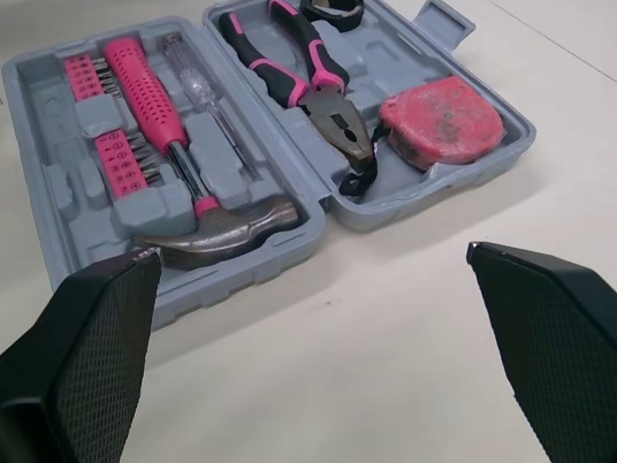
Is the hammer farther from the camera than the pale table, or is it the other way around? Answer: The hammer
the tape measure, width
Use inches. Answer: Approx. 2.3 inches
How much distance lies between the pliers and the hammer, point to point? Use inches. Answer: Approx. 3.8 inches
